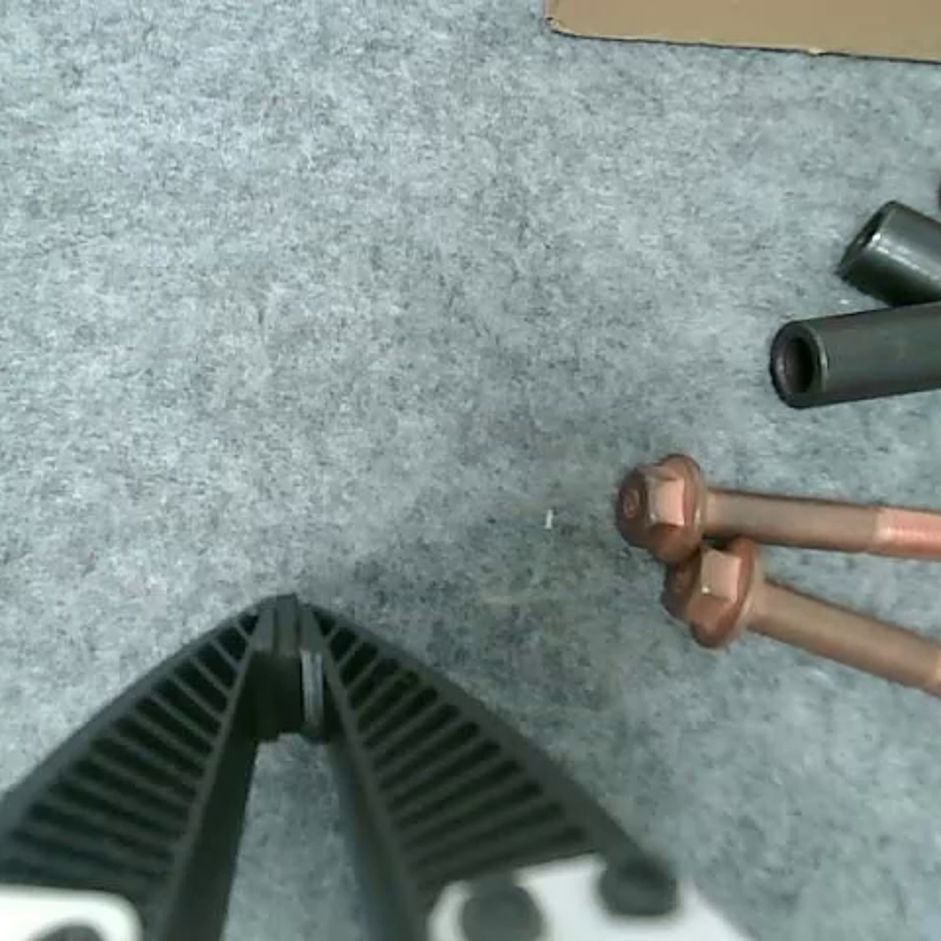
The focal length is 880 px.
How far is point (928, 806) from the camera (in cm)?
15.7
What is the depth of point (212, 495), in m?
0.170
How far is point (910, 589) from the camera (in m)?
0.171
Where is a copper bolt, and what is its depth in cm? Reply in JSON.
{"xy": [671, 510], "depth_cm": 15.7}
